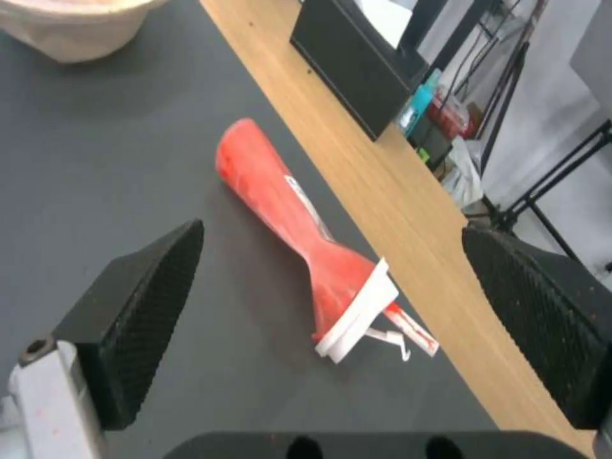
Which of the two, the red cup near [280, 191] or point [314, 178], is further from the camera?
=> It's point [314, 178].
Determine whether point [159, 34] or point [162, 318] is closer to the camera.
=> The nearer one is point [162, 318].
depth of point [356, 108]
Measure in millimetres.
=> Point [356, 108] sits about 525 mm away.
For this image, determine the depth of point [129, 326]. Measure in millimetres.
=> 79 mm.
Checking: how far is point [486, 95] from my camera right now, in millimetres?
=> 2429 mm.
